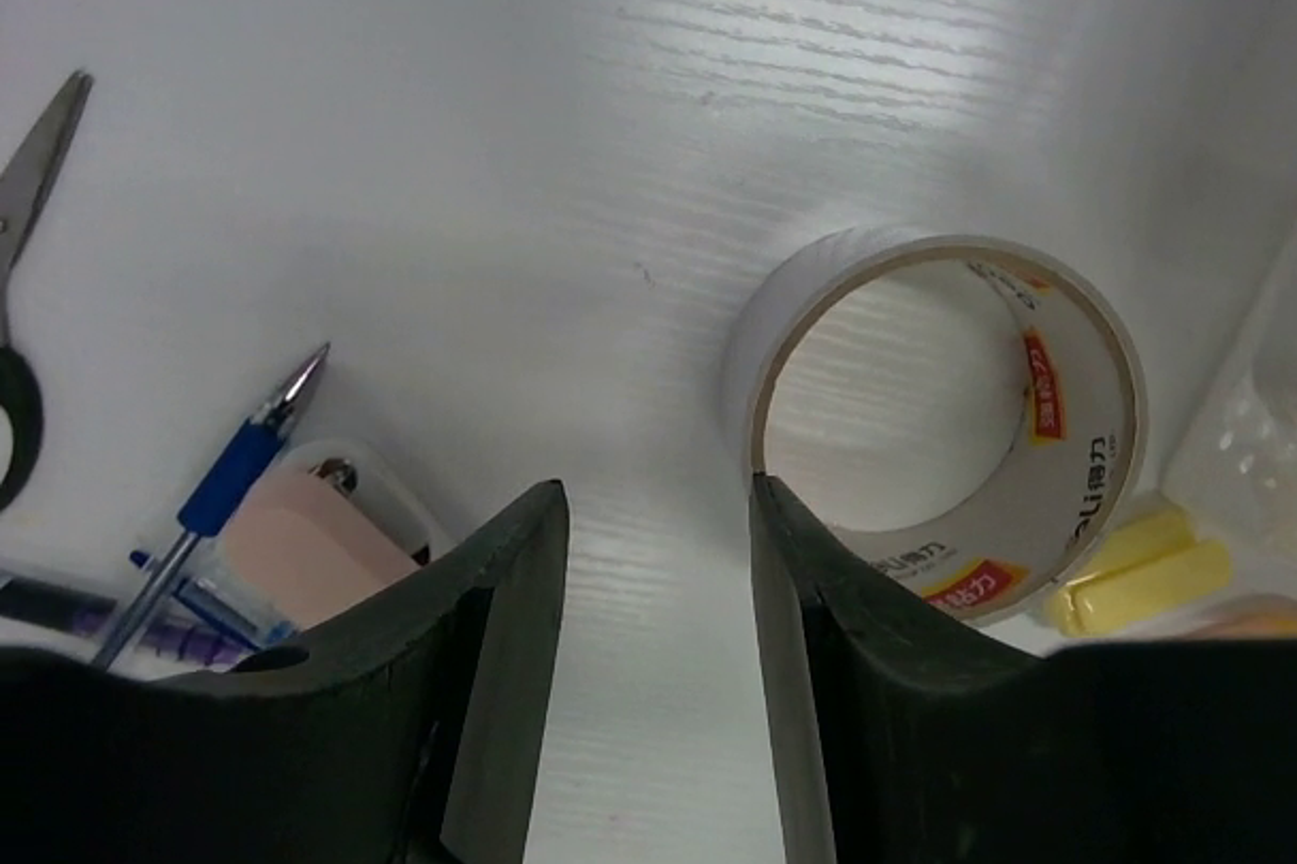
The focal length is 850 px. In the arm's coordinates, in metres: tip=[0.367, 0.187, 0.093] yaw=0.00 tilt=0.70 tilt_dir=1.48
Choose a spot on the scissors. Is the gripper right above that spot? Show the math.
Scissors: at (30, 173)
Going straight down, the gripper lands at: (648, 421)
Error right in the picture ≈ -0.137 m
Error up in the picture ≈ 0.062 m
Picture right, in the arm's axes = (cos(yaw), sin(yaw)) = (cos(0.00), sin(0.00)) = (1.000, 0.000)
Picture up, in the arm's axes = (-sin(yaw), cos(yaw)) = (0.000, 1.000)
Move = error right × picture right + error up × picture up = -0.137 × (1.000, 0.000) + 0.062 × (0.000, 1.000) = (-0.137, 0.062) m
Target = tip + move = (0.367, 0.187) + (-0.137, 0.062) = (0.230, 0.249) m
Length of the move = √((-0.137)² + 0.062²) = 0.150 m
Lined up (within 0.02 m)? 0.150 ≥ 0.02, so no
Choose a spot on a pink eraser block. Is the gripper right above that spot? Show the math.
Pink eraser block: at (295, 540)
Going straight down, the gripper lands at: (648, 421)
Error right in the picture ≈ -0.073 m
Error up in the picture ≈ -0.014 m
Picture right, in the arm's axes = (cos(yaw), sin(yaw)) = (cos(0.00), sin(0.00)) = (1.000, 0.000)
Picture up, in the arm's axes = (-sin(yaw), cos(yaw)) = (0.000, 1.000)
Move = error right × picture right + error up × picture up = -0.073 × (1.000, 0.000) + (-0.014) × (0.000, 1.000) = (-0.073, -0.014) m
Target = tip + move = (0.367, 0.187) + (-0.073, -0.014) = (0.294, 0.173) m
Length of the move = √((-0.073)² + (-0.014)²) = 0.074 m
Lined up (within 0.02 m)? 0.074 ≥ 0.02, so no
